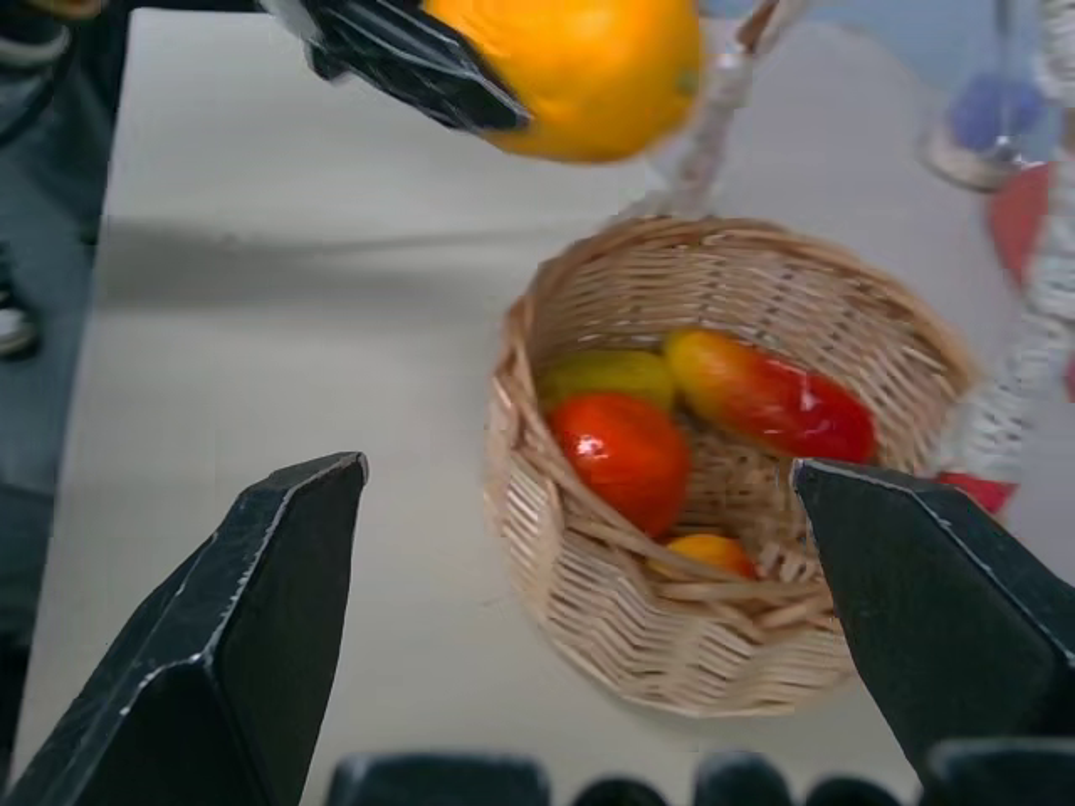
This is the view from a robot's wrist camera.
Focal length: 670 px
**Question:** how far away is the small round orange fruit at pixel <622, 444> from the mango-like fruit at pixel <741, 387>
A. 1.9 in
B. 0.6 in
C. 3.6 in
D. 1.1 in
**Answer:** C

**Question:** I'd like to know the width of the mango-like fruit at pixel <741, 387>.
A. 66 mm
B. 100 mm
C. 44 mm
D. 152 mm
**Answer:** C

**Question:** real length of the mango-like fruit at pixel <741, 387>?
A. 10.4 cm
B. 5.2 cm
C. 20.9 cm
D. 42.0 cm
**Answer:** A

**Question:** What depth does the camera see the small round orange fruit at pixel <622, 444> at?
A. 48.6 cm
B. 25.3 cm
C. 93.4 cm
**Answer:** B

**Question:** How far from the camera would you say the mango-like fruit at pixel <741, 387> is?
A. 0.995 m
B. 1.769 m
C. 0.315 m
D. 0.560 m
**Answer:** C

